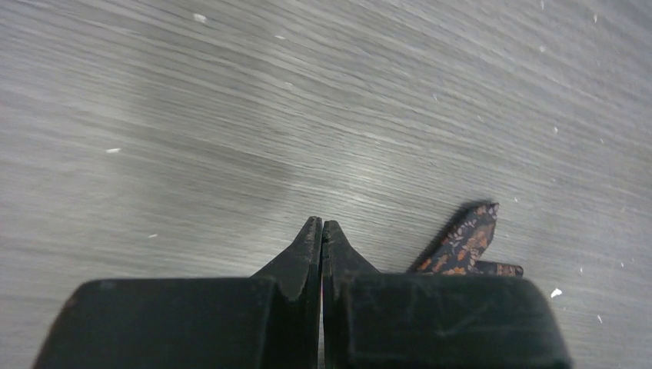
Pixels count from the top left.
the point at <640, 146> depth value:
9.6 inches
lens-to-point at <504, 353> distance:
1.2 inches
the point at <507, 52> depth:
7.7 inches
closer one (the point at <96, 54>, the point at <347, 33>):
the point at <96, 54>
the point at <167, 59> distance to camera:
5.9 inches
